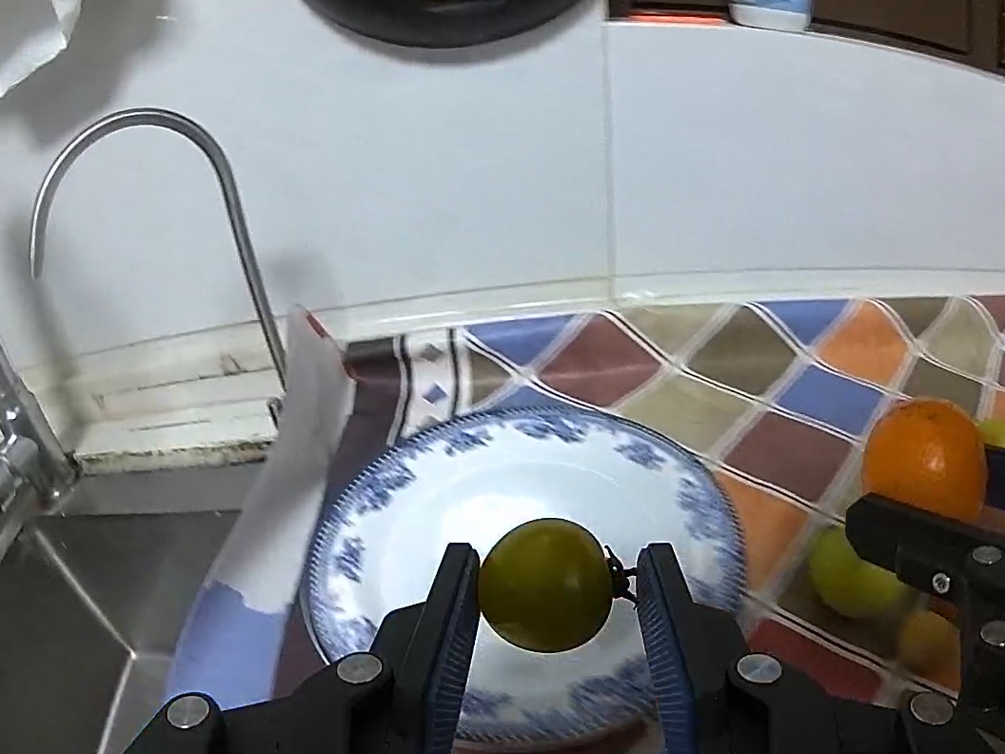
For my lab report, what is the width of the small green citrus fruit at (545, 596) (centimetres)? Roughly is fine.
Roughly 3 centimetres
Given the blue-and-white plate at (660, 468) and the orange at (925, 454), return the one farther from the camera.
The blue-and-white plate
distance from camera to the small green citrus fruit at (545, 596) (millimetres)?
Roughly 107 millimetres
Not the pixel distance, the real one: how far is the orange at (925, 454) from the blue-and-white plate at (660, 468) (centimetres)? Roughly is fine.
Roughly 20 centimetres
